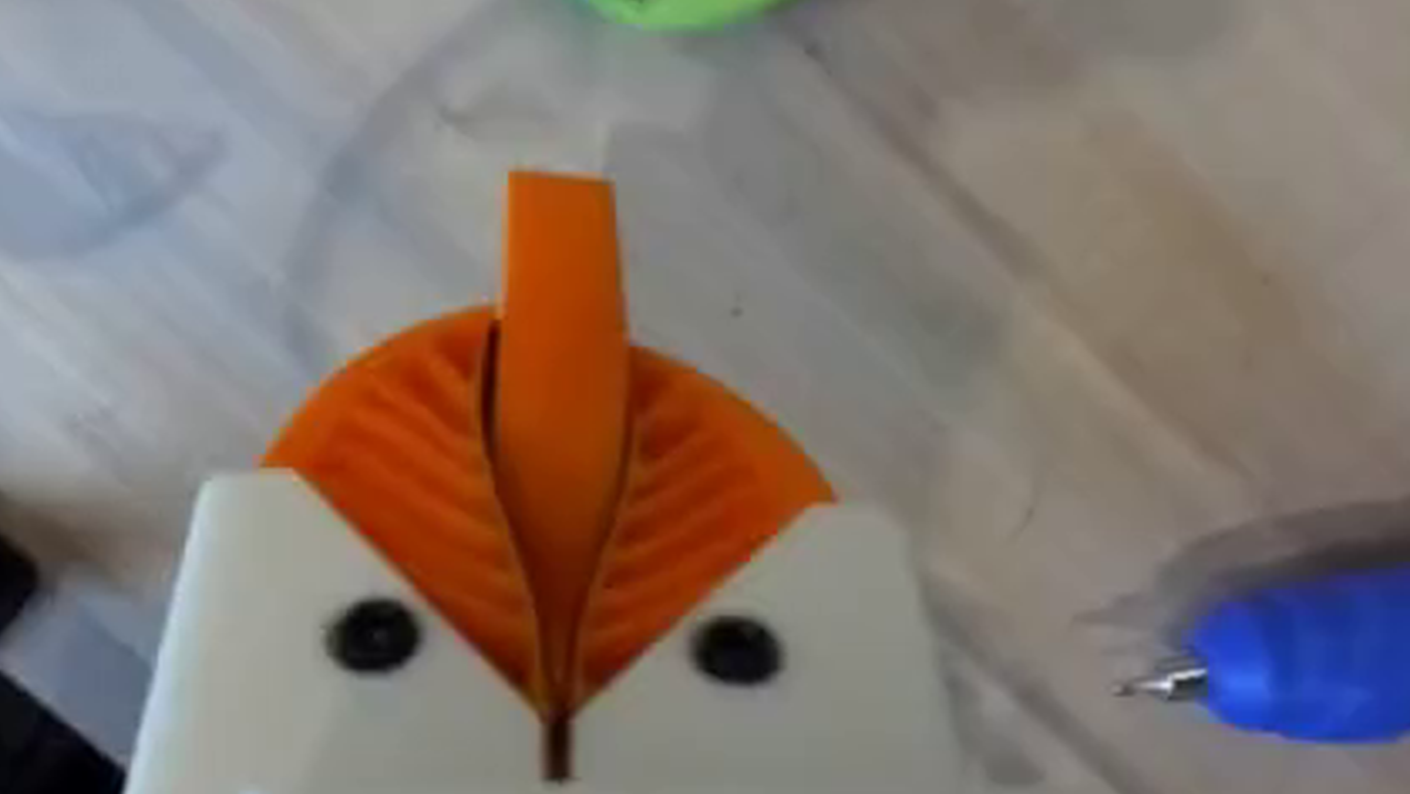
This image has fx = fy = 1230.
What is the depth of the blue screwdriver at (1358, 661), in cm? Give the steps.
Actual span ≈ 4.4 cm
Opposite edges: (1348, 574), (1369, 741)
Span in the image = √((1369 - 1348)² + (741 - 574)²) = 168 px
Depth = focal length × actual span / span in the image = 1230 × 4.4 / 168 = 32.2 cm
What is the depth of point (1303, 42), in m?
0.314
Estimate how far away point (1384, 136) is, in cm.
31.9
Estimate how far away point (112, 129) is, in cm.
35.4
